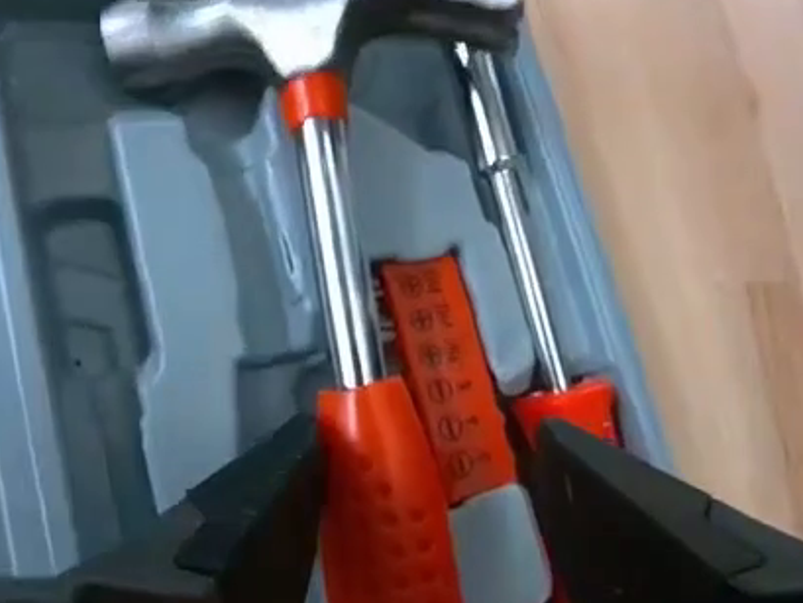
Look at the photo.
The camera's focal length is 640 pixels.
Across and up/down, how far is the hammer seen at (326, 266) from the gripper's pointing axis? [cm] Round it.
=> left by 2 centimetres and up by 3 centimetres
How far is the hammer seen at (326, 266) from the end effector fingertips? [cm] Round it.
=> 3 centimetres
